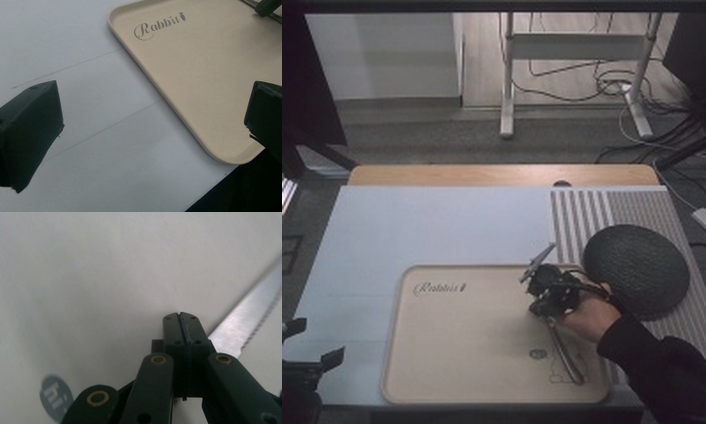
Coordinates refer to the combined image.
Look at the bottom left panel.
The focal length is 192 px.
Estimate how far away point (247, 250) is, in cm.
11.3
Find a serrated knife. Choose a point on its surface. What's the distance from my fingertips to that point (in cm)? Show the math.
Where the fingertips would meet: at (176, 329), depth ≈ 11.2 cm
Serrated knife: at (259, 311), depth ≈ 11.1 cm
Forward = object depth - fingertip depth = 11.1 - 11.2 = -0.1 cm
Right of the fingertips ≈ 4.9 cm
Down from the fingertips ≈ -1.0 cm
Distance = sqrt(forward^2 + right^2 + down^2) = sqrt((-0.1)^2 + 4.9^2 + (-1.0)^2) = 5.0 cm
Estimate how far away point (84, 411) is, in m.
0.051
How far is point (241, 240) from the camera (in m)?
0.114
